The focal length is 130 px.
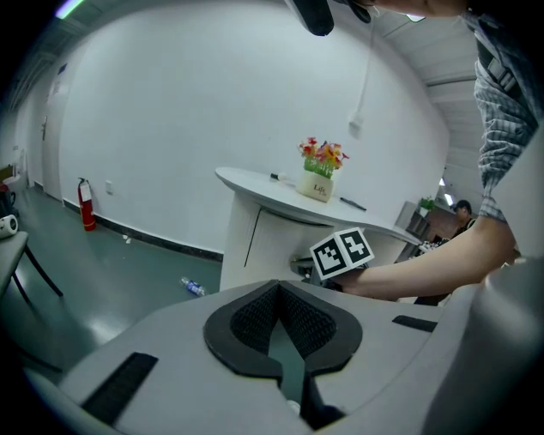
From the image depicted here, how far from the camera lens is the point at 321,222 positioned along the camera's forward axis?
0.865 feet

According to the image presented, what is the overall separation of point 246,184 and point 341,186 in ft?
2.705

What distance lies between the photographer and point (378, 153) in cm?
78.8

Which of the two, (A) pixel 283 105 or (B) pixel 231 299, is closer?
(B) pixel 231 299

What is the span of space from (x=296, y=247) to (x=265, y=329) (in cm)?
27.9

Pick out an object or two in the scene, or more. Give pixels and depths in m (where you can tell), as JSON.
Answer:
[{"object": "flower pot", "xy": [320, 174], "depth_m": 0.381}, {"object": "fire extinguisher", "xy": [86, 204]}]

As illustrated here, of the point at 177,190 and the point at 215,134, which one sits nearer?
the point at 215,134

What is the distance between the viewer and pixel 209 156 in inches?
27.25

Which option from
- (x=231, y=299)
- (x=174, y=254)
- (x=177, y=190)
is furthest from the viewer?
(x=174, y=254)

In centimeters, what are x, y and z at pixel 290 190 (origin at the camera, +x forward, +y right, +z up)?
(38.6, 5.6, 8.1)

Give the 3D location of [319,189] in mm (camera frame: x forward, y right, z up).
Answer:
(387, 149, 89)

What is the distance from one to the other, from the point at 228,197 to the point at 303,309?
2.651ft

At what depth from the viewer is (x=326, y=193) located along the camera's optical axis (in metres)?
0.397

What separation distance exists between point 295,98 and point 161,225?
4.150 feet

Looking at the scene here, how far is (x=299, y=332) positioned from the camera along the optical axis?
0.068 m

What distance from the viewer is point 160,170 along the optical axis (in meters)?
0.672

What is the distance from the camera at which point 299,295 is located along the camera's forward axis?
0.259 ft

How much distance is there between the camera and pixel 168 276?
27.31 inches
